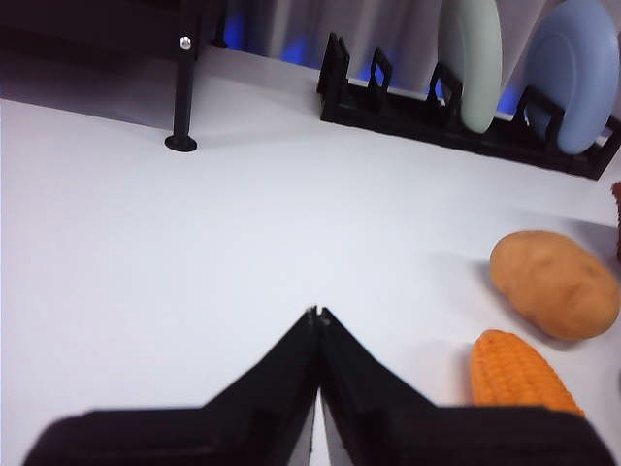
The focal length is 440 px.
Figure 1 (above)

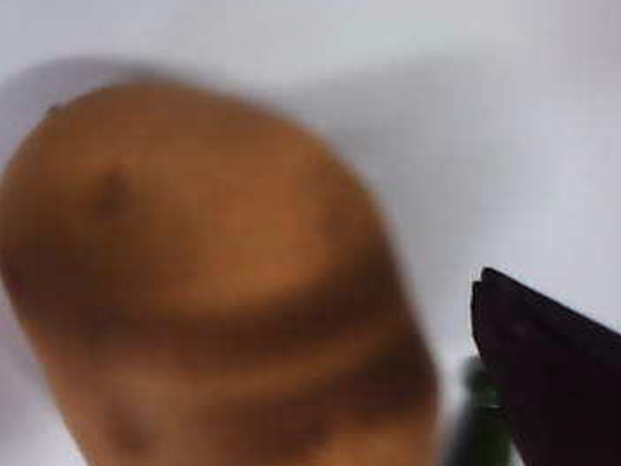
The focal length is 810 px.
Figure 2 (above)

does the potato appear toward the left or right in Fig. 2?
left

